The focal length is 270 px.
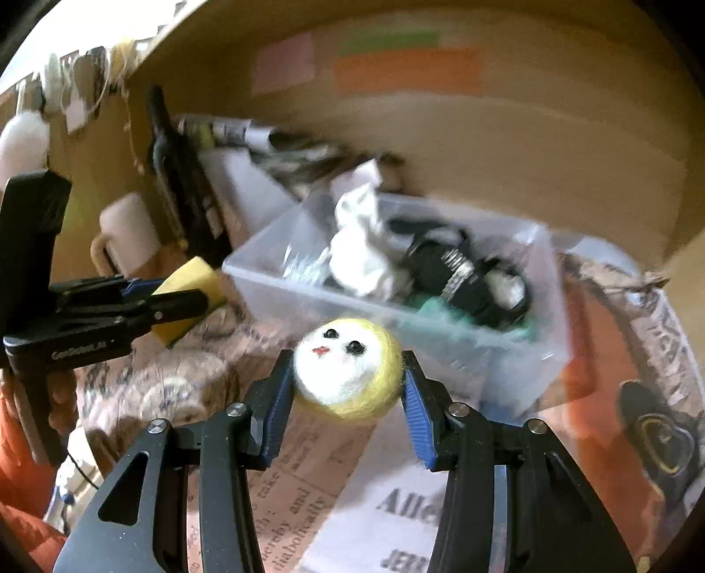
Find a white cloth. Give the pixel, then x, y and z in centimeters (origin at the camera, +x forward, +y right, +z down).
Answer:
(359,251), at (19.2, 1.0, -2.9)

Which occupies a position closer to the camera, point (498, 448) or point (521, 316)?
point (498, 448)

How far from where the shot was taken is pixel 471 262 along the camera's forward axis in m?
0.169

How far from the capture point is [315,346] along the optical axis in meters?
0.107

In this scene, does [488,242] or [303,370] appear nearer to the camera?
[303,370]

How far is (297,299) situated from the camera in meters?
0.189

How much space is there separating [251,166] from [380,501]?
0.373m

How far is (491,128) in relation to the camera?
0.254 m

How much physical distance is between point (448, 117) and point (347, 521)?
1.337ft

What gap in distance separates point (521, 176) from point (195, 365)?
0.422 m

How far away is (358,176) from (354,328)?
0.262 m

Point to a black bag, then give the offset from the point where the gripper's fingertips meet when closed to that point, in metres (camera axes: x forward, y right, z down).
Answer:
(467, 273), offset (0.038, 0.079, -0.049)

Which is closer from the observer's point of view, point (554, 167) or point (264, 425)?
point (264, 425)

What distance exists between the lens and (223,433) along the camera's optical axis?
0.212ft

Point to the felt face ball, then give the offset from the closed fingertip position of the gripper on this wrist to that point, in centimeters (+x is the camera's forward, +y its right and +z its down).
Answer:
(348, 366), offset (-3.3, 0.0, -1.0)

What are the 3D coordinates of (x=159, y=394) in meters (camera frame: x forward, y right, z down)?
(0.188, -0.166, 0.091)

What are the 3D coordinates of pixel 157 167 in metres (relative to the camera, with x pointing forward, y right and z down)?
(0.263, -0.246, -0.163)

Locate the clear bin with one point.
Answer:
(507, 353)

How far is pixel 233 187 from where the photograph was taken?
32.1 cm

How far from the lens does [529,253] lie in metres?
0.230

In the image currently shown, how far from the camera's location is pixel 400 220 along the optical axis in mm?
196
